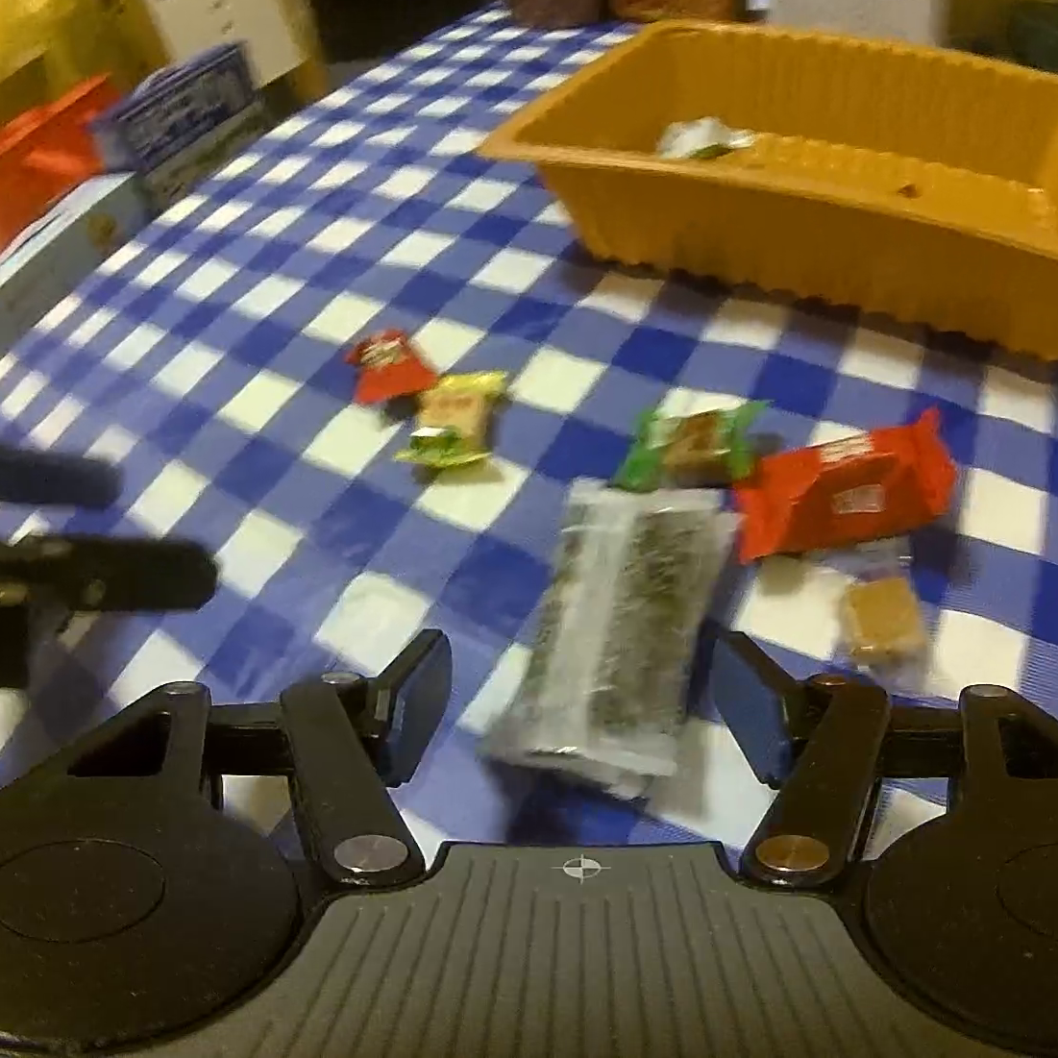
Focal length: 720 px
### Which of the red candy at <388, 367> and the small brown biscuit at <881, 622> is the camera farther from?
The red candy

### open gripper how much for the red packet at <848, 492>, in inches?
1.2 in

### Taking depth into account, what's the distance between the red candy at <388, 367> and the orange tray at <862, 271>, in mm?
183 mm

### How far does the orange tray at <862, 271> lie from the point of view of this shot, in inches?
9.9 in

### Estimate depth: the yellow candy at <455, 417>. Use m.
0.245 m

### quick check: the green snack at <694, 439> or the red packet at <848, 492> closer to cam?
The red packet

